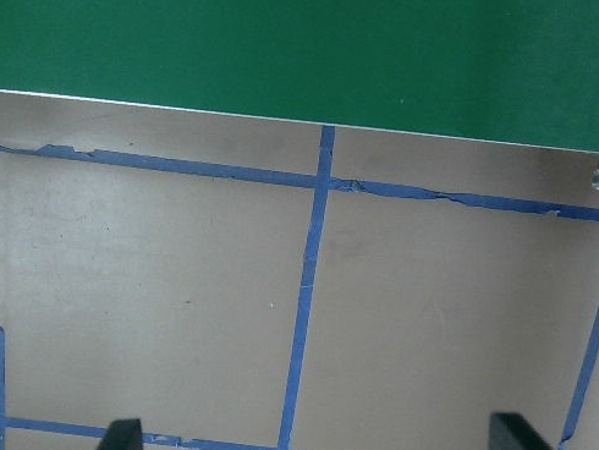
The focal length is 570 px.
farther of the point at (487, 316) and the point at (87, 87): The point at (487, 316).
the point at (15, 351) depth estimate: 46.2 cm.
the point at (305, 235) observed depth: 44.5 cm.
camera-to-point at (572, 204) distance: 44.5 cm.
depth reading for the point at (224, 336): 46.4 cm.
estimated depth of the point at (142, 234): 44.1 cm.
